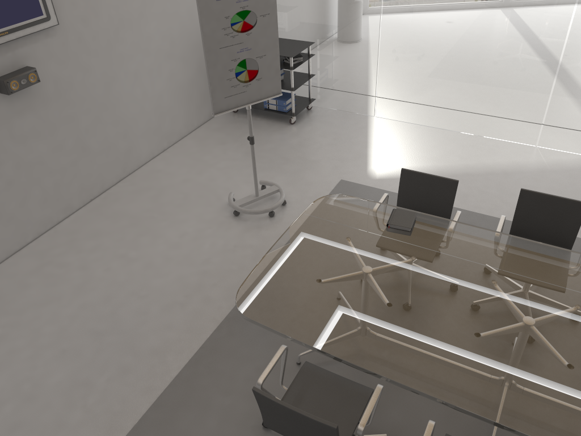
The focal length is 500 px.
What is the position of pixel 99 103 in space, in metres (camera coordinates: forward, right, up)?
(4.81, -1.83, 1.10)

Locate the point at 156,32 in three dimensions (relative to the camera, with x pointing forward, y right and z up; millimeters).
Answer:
(5224, -1393, 1923)

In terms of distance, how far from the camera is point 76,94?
4.55m

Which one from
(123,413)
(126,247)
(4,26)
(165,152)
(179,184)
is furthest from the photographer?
(165,152)

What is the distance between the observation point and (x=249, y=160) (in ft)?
18.2

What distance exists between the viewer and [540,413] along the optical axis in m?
2.21

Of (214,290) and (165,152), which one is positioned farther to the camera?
(165,152)

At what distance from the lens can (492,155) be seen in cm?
540

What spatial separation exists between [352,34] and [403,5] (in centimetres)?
68

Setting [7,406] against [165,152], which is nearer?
[7,406]

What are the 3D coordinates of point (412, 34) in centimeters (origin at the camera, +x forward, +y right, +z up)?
(551, 134, 200)

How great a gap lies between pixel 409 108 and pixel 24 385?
15.7 feet

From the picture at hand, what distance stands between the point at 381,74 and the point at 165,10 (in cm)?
252

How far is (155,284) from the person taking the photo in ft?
13.2

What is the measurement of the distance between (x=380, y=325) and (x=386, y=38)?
4.03 m

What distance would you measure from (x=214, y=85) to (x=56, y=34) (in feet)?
4.88

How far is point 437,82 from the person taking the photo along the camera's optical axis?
5.66 metres

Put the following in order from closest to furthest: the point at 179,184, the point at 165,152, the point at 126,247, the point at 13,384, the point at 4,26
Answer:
the point at 13,384 < the point at 4,26 < the point at 126,247 < the point at 179,184 < the point at 165,152

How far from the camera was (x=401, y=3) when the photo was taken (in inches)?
212

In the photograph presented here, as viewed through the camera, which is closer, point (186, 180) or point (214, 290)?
point (214, 290)

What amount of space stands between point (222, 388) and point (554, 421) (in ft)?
6.23

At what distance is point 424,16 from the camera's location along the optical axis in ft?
17.5

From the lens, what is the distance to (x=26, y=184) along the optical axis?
4.35 metres
